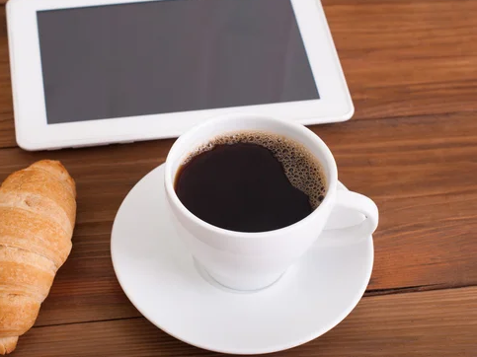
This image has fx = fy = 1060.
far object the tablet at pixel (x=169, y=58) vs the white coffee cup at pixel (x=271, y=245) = tablet
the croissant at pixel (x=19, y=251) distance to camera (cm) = 54
